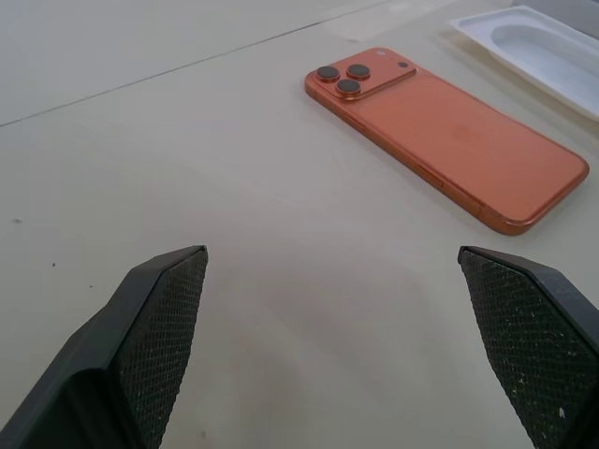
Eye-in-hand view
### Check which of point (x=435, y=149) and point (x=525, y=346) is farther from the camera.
point (x=435, y=149)

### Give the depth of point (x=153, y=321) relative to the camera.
67 mm

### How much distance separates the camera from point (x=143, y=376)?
63 mm

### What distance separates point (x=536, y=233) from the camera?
182 mm

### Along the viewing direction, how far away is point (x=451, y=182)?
186 mm

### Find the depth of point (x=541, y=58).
289 mm

